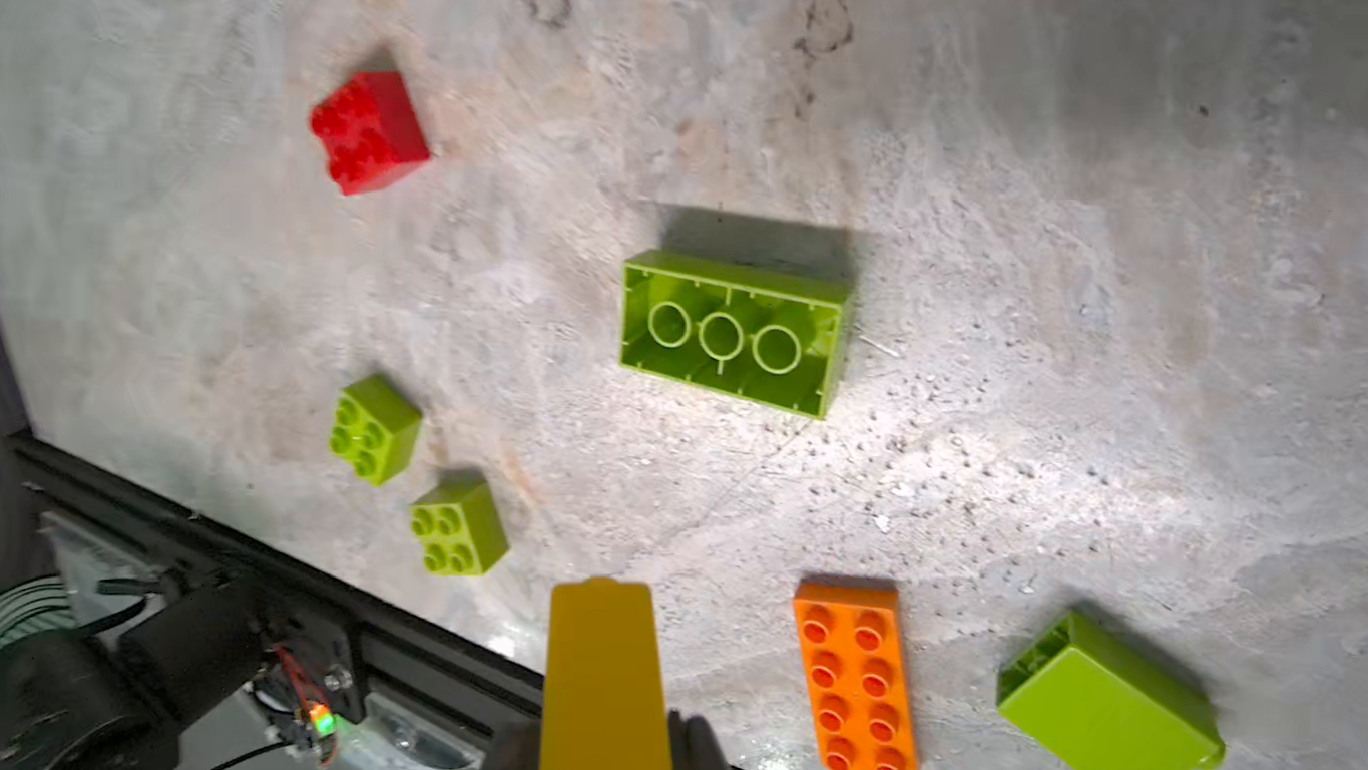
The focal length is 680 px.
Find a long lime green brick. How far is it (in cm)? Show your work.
Position in the image: (1125, 724)
Edges: (1073, 768), (1151, 661)
Size in the image = sqrt((1151 - 1073)**2 + (768 - 661)**2) = 132 px
Actual size ~ 3.5 cm
Distance from the camera = focal length * actual size / size in the image = 680 * 3.5 / 132 = 18.0 cm
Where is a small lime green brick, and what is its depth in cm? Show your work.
Position in the image: (377, 423)
Edges: (340, 398), (407, 463)
Size in the image = sqrt((407 - 340)**2 + (463 - 398)**2) = 93 px
Actual size ~ 3.9 cm
Distance from the camera = focal length * actual size / size in the image = 680 * 3.9 / 93 = 28.5 cm
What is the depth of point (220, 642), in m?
0.39
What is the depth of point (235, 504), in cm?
41.4
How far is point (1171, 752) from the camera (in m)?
0.17
